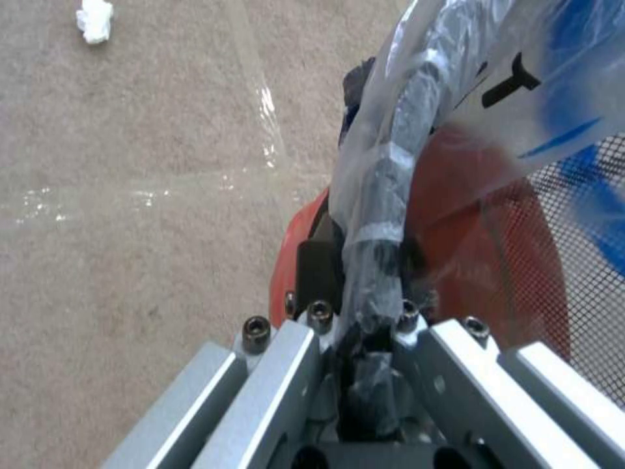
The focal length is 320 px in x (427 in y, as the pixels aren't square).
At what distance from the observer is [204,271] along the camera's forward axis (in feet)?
1.49

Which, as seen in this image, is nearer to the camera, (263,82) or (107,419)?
(107,419)

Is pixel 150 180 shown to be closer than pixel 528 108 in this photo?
No

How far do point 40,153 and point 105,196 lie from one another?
0.09m

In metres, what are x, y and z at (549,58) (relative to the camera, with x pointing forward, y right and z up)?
(0.148, 0.111, 0.060)

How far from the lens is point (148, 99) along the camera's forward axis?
19.71 inches

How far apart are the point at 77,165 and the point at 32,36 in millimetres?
171

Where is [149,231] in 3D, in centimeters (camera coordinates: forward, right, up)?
(43.7, -22.5, 0.0)

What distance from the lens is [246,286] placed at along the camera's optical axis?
0.47 m

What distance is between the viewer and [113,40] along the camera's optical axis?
0.51 meters

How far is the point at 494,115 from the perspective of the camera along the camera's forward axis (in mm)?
171

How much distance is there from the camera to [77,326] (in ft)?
1.21

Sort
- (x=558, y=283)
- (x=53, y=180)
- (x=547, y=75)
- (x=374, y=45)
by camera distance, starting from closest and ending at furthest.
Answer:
1. (x=547, y=75)
2. (x=558, y=283)
3. (x=53, y=180)
4. (x=374, y=45)

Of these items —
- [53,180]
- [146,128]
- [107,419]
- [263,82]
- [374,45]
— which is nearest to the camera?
[107,419]

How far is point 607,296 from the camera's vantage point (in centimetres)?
17.7

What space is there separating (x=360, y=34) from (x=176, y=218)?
604mm

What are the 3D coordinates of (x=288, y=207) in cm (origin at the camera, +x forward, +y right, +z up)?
(55.1, -4.1, 3.1)

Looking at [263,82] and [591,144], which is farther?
[263,82]

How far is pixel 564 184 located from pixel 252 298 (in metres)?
0.38

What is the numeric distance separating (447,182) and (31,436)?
1.422 ft

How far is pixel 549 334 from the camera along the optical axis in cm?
19.4

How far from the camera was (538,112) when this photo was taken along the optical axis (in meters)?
0.17

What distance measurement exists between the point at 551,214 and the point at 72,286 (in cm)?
47.5
